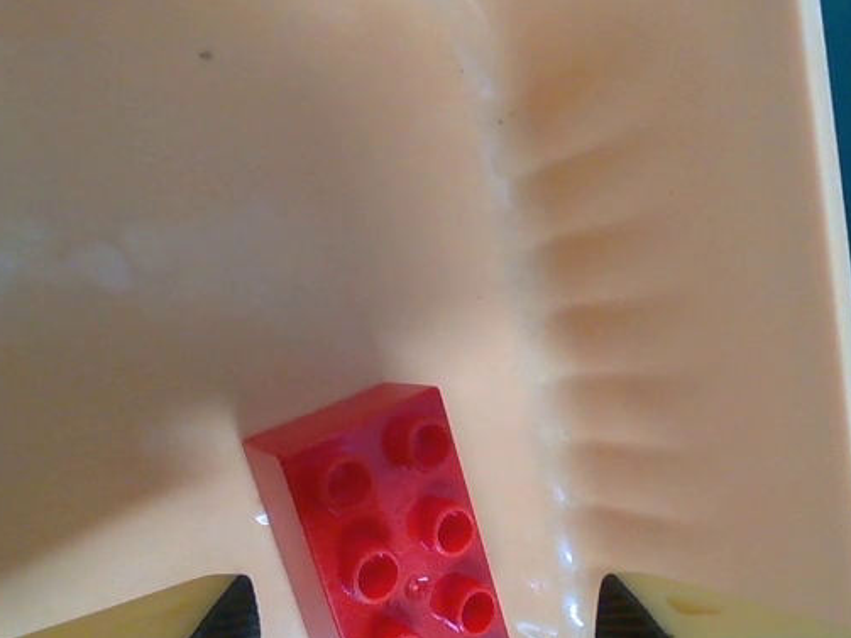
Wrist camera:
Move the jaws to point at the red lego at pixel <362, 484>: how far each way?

Left: 10 mm; up: 8 mm.

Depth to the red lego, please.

106 mm.

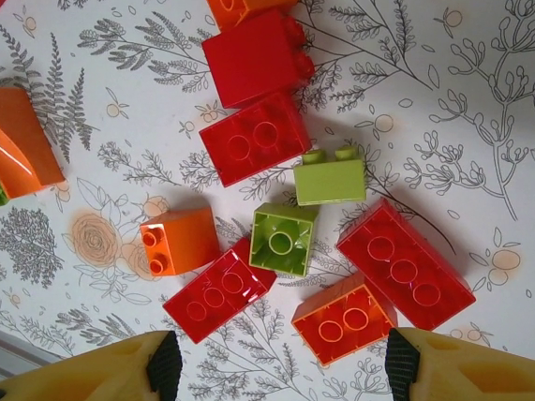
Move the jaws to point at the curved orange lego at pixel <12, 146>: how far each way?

Left: 162 mm; up: 12 mm.

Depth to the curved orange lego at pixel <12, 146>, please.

219 mm.

